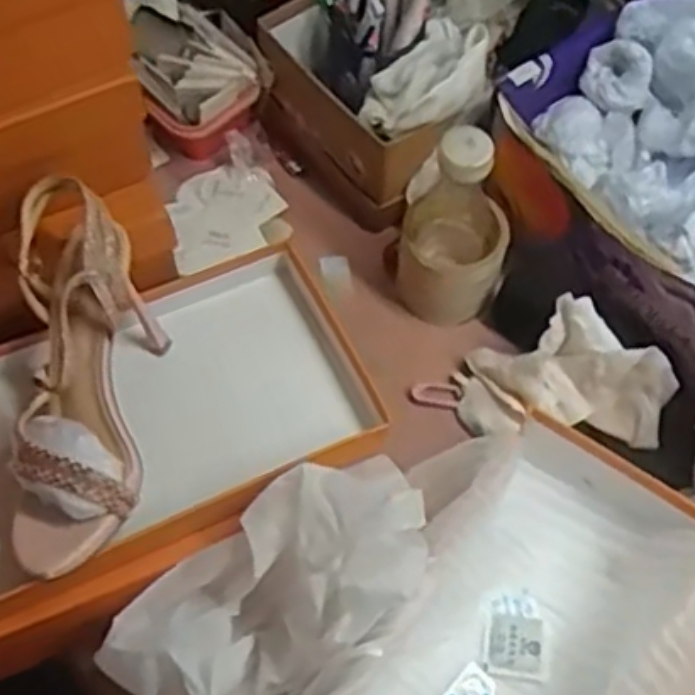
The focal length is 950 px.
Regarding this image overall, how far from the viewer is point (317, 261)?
2.832 feet

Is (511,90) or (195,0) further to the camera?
(195,0)

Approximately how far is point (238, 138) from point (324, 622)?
47.7 centimetres

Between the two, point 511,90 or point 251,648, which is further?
point 511,90

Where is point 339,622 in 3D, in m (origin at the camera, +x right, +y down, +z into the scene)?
(-0.004, 0.173, 0.592)

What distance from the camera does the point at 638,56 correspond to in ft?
2.567

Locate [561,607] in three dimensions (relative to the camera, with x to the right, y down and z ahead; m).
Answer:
(0.161, 0.195, 0.698)

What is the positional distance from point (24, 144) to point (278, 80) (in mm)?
346

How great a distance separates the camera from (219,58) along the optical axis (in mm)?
864

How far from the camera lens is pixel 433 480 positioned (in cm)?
67.7

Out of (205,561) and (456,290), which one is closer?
(205,561)

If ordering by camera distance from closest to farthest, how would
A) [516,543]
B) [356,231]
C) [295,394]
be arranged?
[516,543] → [295,394] → [356,231]

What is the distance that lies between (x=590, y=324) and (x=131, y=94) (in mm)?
375

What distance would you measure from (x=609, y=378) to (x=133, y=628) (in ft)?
1.289

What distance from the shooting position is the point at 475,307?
0.811 metres

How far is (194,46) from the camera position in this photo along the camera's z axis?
874 millimetres

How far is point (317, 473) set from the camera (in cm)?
59.8

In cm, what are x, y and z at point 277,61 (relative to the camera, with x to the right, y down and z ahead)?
(-6.2, -25.7, 86.9)

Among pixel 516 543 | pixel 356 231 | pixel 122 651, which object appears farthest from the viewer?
pixel 356 231

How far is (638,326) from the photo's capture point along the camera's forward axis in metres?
0.754

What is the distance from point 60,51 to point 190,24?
0.339 metres

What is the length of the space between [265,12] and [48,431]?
0.451 m

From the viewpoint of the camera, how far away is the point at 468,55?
2.559 feet
